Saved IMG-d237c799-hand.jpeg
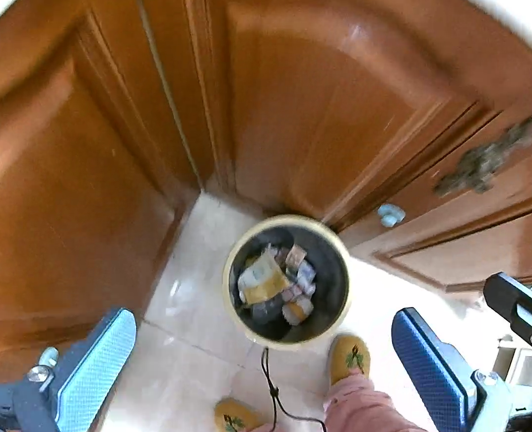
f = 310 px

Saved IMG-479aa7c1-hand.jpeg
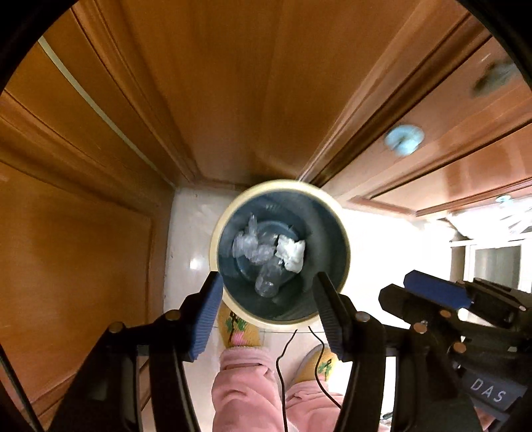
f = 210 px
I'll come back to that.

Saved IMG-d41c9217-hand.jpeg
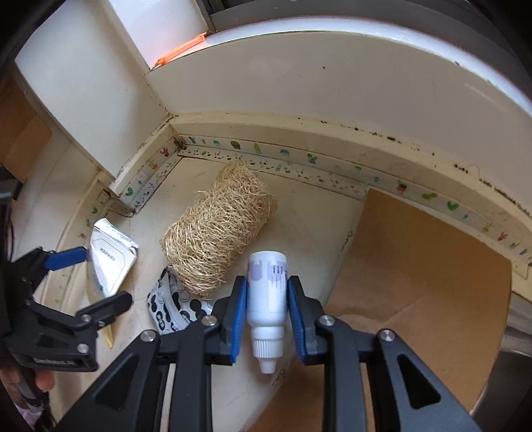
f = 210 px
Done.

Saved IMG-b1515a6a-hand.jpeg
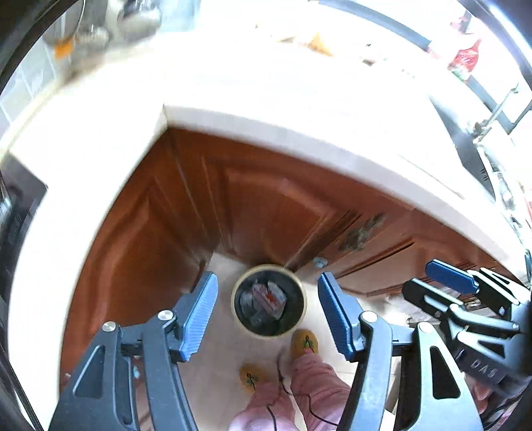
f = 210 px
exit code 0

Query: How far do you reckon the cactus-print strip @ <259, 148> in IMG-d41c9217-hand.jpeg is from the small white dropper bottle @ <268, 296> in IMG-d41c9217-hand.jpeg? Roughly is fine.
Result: 139 millimetres
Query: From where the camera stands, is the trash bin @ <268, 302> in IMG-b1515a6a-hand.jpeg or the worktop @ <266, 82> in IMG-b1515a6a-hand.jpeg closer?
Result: The worktop
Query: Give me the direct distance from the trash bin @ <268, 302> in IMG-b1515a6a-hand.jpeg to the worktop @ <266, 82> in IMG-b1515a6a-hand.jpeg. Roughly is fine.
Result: 722 millimetres
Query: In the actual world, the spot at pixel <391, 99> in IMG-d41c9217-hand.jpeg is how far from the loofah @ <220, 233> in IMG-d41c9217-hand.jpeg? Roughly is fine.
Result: 143 millimetres
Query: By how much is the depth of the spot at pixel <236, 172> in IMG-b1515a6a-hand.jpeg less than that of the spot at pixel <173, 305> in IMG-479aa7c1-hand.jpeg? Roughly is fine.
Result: 191 millimetres
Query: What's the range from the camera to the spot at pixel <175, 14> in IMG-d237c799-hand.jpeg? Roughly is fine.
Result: 221 millimetres
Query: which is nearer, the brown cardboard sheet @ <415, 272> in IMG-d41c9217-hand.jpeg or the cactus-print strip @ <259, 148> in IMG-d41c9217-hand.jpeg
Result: The brown cardboard sheet
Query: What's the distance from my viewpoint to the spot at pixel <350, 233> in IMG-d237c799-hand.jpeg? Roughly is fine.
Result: 554 millimetres
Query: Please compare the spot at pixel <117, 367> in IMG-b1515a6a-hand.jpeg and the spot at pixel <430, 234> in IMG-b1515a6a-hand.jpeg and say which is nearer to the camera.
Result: The spot at pixel <117, 367> in IMG-b1515a6a-hand.jpeg
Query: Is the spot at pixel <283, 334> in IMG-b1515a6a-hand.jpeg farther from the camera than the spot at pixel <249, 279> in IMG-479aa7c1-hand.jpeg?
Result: Yes
